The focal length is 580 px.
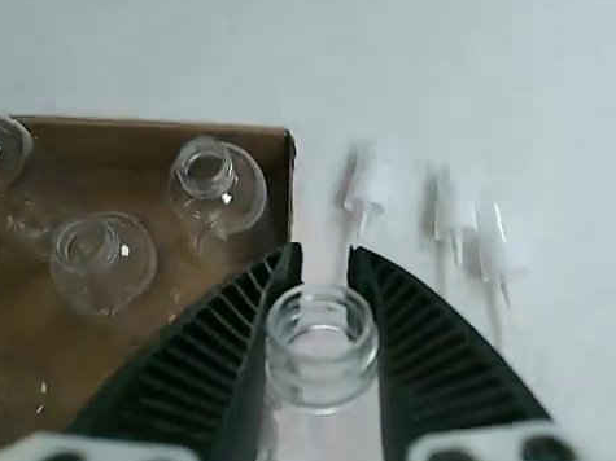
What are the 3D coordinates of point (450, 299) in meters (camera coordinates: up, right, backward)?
(-0.038, 0.078, -0.318)

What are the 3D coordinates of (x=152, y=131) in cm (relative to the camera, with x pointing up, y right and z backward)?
(5.0, -7.8, -30.2)

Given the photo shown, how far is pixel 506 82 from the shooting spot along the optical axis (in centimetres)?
36.1

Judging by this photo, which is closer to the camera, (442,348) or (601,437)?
(442,348)

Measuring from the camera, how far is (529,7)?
384 mm

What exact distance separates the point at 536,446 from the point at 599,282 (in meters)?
0.272

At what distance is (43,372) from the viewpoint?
0.998 ft

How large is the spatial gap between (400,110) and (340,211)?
7.7 cm

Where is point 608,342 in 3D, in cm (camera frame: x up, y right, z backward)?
(-6.0, 16.0, -30.4)

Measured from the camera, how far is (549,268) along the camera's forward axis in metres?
0.318

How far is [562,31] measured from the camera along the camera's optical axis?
37.6 centimetres

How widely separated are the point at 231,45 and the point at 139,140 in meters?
0.107

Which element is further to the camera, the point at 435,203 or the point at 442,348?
the point at 435,203

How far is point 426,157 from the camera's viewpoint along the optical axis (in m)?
0.342

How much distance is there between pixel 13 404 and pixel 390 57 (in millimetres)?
284

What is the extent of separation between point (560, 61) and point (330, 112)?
0.157 meters

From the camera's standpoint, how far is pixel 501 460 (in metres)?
0.074

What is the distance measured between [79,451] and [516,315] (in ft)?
0.897

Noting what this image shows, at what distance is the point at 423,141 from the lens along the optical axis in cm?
34.6

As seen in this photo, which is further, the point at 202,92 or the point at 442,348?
the point at 202,92

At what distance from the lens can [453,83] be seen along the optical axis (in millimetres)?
362
